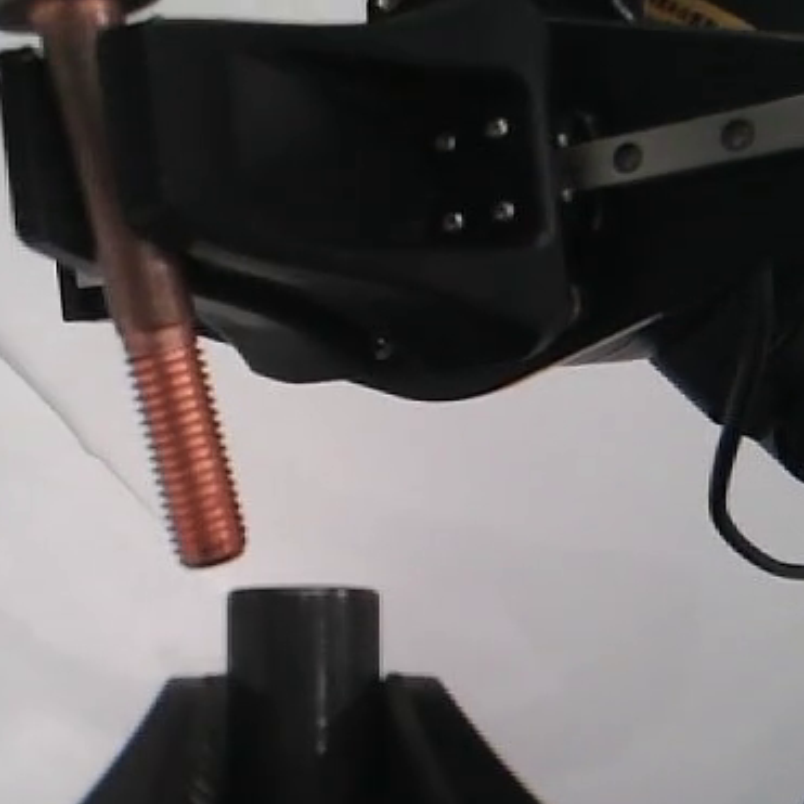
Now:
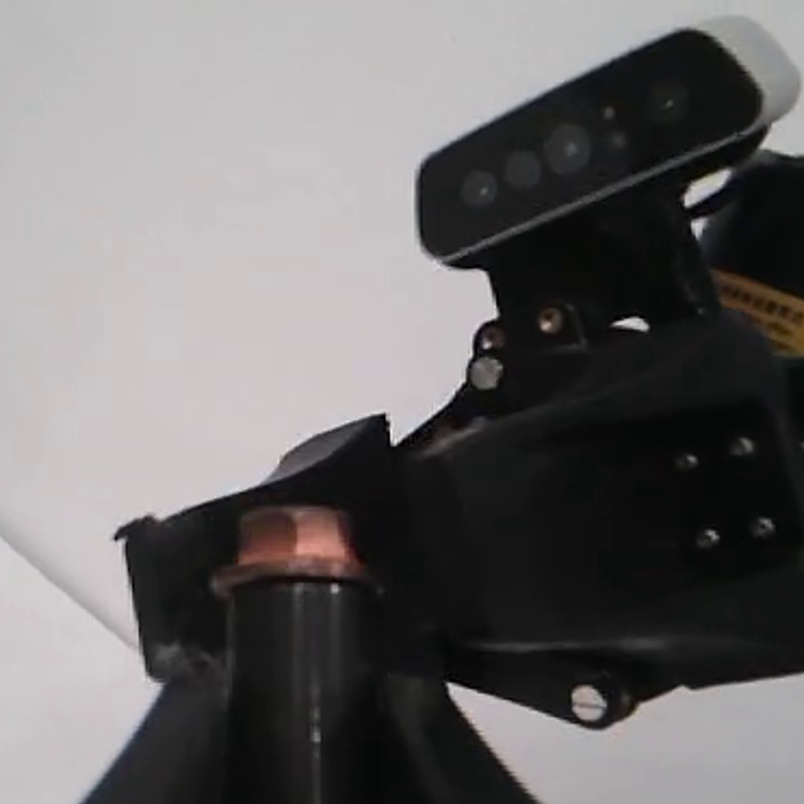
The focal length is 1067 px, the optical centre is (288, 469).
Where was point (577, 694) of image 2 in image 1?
moved
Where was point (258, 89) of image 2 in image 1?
out of view
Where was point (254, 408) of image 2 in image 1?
hidden
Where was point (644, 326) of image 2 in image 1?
moved
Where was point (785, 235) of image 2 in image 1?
moved
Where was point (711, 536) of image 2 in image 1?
moved
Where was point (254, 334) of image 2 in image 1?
hidden
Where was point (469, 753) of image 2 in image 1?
on the gripper
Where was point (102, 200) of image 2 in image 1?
out of view
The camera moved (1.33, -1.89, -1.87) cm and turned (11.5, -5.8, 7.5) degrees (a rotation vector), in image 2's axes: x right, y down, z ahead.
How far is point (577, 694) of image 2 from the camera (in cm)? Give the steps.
In image 1: it moved, so can't triangulate
Estimated depth ≈ 18.9 cm
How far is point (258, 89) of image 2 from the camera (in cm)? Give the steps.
In image 1: out of view, so can't triangulate
Estimated depth ≈ 81.1 cm
